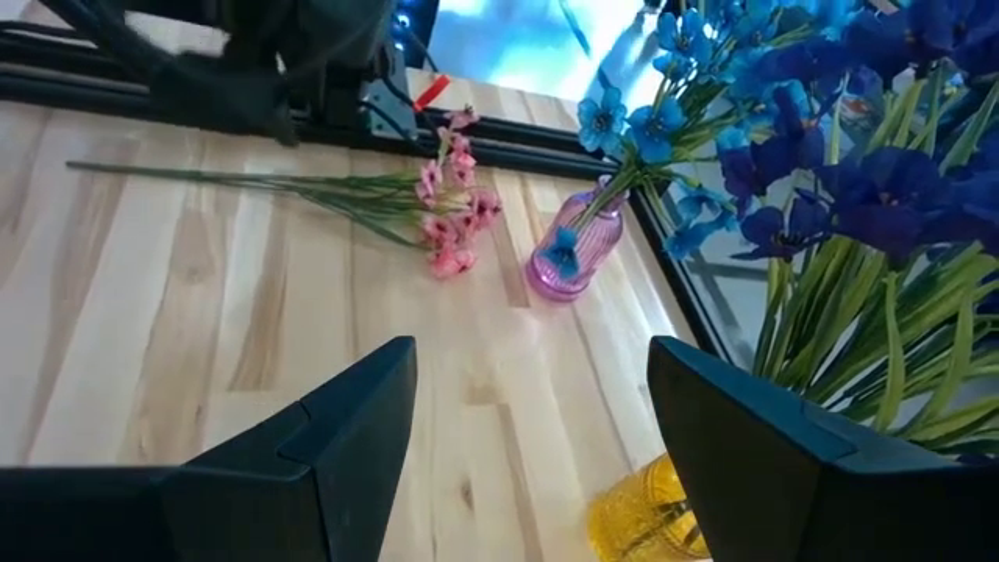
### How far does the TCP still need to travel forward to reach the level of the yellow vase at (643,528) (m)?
0.152

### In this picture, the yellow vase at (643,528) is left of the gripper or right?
right

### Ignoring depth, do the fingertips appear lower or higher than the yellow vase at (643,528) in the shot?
higher

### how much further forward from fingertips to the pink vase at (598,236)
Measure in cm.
34.0

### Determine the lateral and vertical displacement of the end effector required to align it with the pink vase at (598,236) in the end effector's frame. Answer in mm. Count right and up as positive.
80, -71

